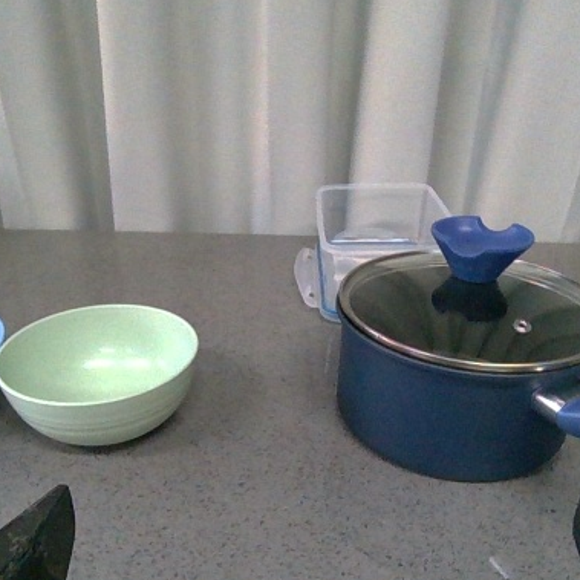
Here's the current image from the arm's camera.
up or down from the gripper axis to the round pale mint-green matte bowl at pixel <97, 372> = down
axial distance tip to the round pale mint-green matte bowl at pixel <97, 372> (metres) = 0.323
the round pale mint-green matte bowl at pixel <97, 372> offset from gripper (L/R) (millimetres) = 135 to the left
